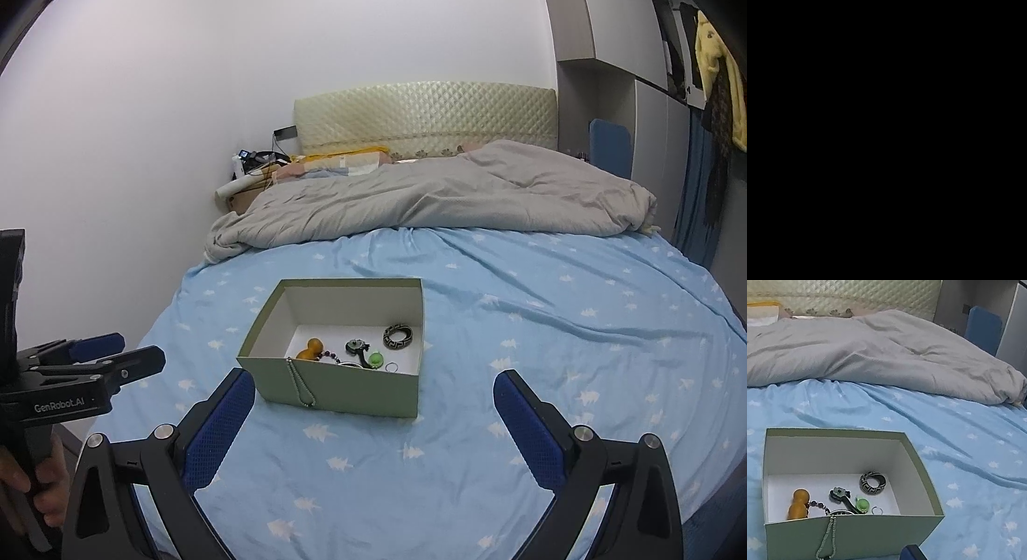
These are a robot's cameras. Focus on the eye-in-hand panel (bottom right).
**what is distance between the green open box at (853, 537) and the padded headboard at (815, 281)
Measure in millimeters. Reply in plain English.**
The straight-line distance between the green open box at (853, 537) and the padded headboard at (815, 281) is 1733mm.

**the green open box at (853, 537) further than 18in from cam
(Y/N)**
N

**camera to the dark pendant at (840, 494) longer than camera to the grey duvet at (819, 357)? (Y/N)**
N

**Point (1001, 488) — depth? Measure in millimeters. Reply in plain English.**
Seen from the camera, point (1001, 488) lies at a depth of 619mm.

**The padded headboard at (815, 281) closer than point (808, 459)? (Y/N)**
N

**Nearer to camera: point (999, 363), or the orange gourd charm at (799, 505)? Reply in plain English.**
Between point (999, 363) and the orange gourd charm at (799, 505), the one more in the foreground is the orange gourd charm at (799, 505).

